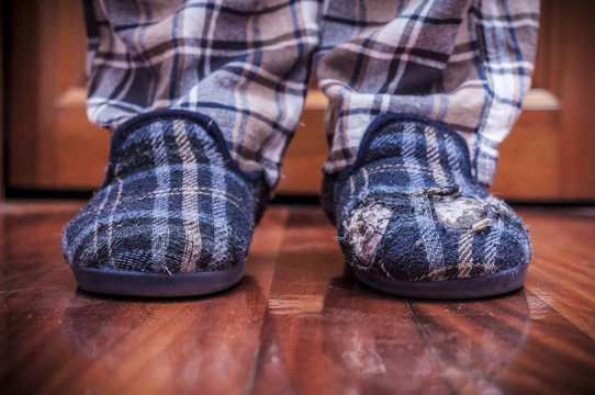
Input: Work out how far the plaid slipper at (424, 215) is from the camera's viewpoint. Use cm.
Output: 44.5
Input: I'd like to know which is nearer the camera: pixel (447, 139) or pixel (114, 249).
Output: pixel (114, 249)
Input: I want to know how far the plaid slipper at (424, 215) is from pixel (144, 262). Use cm.
Output: 15.7
Input: I want to know how far pixel (426, 278) is from pixel (447, 139). Use cm.
Output: 10.3
